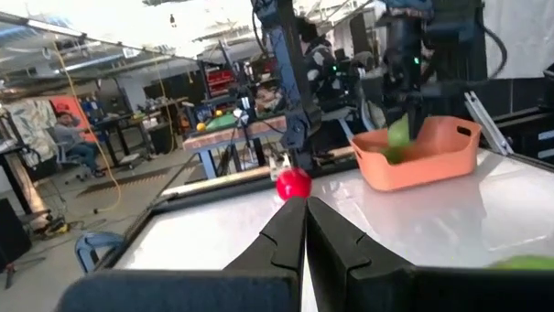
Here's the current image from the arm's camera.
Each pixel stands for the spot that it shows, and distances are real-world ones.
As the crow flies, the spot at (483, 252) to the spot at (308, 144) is 0.384m.
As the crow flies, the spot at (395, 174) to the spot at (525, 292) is 0.477m.
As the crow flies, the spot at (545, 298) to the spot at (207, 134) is 1.736m.
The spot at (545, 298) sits 0.035m from the camera.
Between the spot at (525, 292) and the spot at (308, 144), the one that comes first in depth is the spot at (525, 292).
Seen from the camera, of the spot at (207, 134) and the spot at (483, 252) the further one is the spot at (207, 134).
